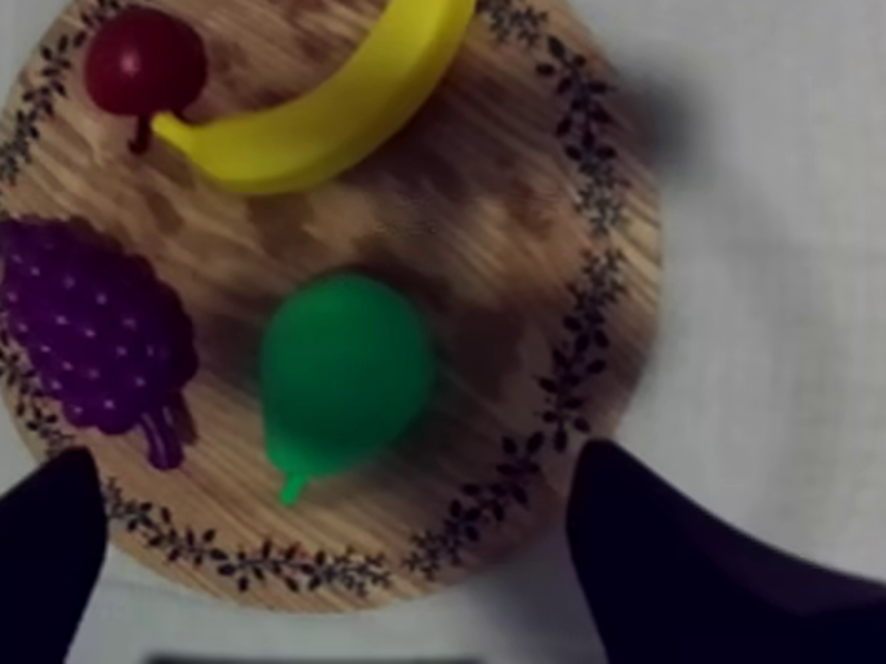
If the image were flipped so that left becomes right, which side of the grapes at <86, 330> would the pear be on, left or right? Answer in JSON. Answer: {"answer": "left"}
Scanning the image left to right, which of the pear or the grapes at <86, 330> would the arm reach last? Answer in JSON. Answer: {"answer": "the pear"}
